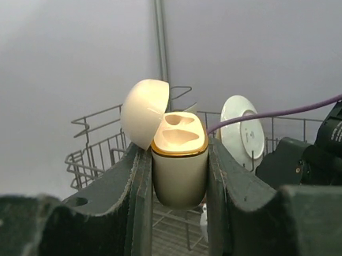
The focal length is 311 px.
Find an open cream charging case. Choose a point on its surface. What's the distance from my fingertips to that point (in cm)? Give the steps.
Where the fingertips would meet: at (180, 142), depth ≈ 14.9 cm
Open cream charging case: at (179, 179), depth ≈ 11.6 cm
Forward = object depth − fingertip depth = 11.6 − 14.9 = -3.3 cm
Right of the fingertips ≈ 0.0 cm
Down from the fingertips ≈ 1.0 cm
Distance = √(forward² + right² + down²) = √((-3.3)² + 0.0² + 1.0²) = 3.4 cm
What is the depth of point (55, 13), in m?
0.762
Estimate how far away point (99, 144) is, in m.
0.823
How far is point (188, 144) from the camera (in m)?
0.118
